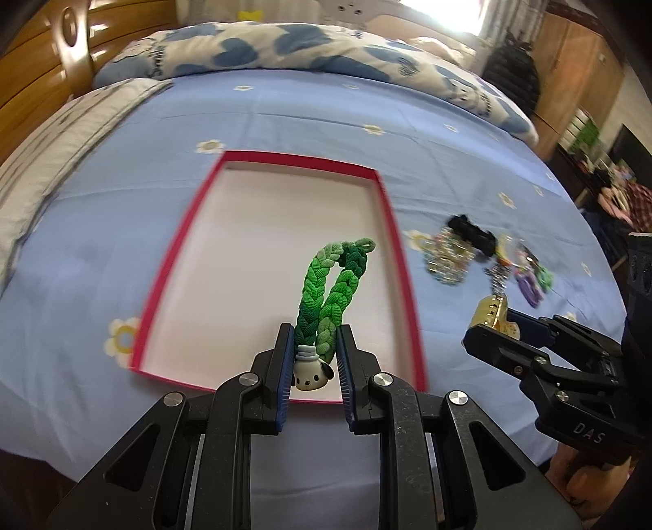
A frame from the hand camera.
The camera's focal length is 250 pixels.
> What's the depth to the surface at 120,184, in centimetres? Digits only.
26.8
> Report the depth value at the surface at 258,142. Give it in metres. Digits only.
0.359
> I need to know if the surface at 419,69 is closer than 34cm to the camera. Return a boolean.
False
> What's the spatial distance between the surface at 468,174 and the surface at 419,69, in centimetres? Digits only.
59.3
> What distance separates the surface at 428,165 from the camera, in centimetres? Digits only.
40.9
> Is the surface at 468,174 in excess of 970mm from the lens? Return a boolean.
False
